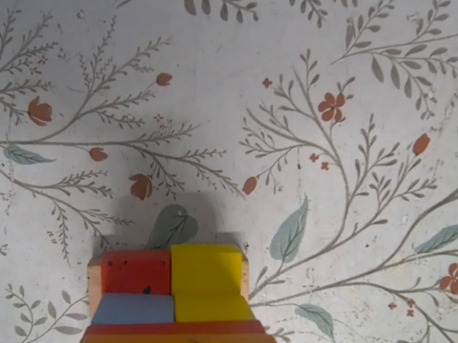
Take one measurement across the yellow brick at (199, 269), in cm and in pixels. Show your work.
Real size: about 2.9 cm
Opposite edges: (172, 270), (241, 269)
Size in pixels = sqrt((241 - 172)^2 + (270 - 269)^2) = 69 px
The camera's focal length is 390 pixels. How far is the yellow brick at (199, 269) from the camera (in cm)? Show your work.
Distance from the camera = focal length * real size / size in pixels = 390 * 2.9 / 69 = 16.4 cm
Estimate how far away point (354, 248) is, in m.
0.197
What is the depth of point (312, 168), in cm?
19.0
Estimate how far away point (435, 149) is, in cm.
19.0
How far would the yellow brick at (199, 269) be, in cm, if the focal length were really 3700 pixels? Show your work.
Distance from the camera = focal length * real size / size in pixels = 3700 * 2.9 / 69 = 155.5 cm
